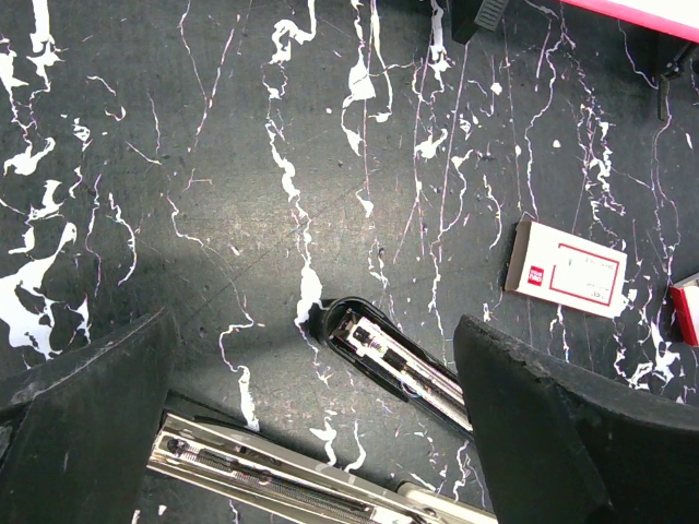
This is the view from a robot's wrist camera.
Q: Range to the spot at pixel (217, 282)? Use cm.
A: approximately 22 centimetres
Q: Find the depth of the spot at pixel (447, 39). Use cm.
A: approximately 26 centimetres
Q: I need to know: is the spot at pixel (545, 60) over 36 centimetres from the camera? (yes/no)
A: no
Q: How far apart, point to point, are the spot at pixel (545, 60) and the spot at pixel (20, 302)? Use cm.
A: approximately 30 centimetres
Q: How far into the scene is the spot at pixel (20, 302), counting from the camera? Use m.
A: approximately 0.19 metres
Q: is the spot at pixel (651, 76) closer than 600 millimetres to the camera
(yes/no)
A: yes
